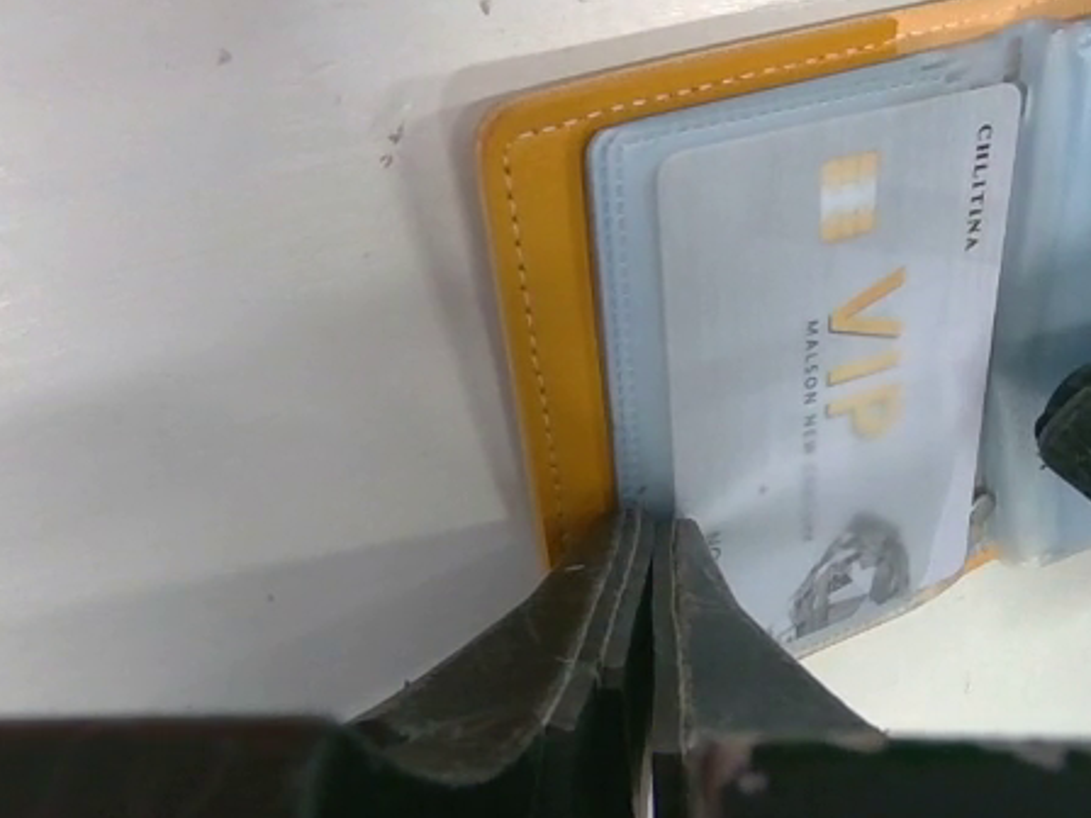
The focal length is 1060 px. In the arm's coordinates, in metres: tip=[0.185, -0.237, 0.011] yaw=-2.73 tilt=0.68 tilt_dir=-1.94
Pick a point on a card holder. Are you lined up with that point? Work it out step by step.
Card holder: at (539, 125)
Spot straight below the gripper: (633, 514)
Gap right in the image ≈ -0.013 m
Gap up in the image ≈ 0.057 m
Image right, in the arm's axes = (cos(yaw), sin(yaw)) = (cos(-2.73), sin(-2.73)) = (-0.916, -0.400)
Image up, in the arm's axes = (-sin(yaw), cos(yaw)) = (0.400, -0.916)
Move = gap right * image right + gap up * image up = -0.013 * (-0.916, -0.400) + 0.057 * (0.400, -0.916) = (0.035, -0.047) m
Target = tip + move = (0.185, -0.237) + (0.035, -0.047) = (0.220, -0.284) m
Distance to move = sqrt(0.035^2 + (-0.047)^2) = 0.059 m
Lined up (within 0.02 m)? 0.059 >= 0.02, so no
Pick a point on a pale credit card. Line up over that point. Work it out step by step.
Pale credit card: at (834, 220)
Spot straight below the gripper: (633, 514)
Gap right in the image ≈ 0.024 m
Gap up in the image ≈ 0.043 m
Image right, in the arm's axes = (cos(yaw), sin(yaw)) = (cos(-2.73), sin(-2.73)) = (-0.916, -0.400)
Image up, in the arm's axes = (-sin(yaw), cos(yaw)) = (0.400, -0.916)
Move = gap right * image right + gap up * image up = 0.024 * (-0.916, -0.400) + 0.043 * (0.400, -0.916) = (-0.005, -0.049) m
Target = tip + move = (0.185, -0.237) + (-0.005, -0.049) = (0.180, -0.286) m
Distance to move = sqrt((-0.005)^2 + (-0.049)^2) = 0.049 m
Lined up to begin with (within 0.02 m)? 0.049 >= 0.02, so no
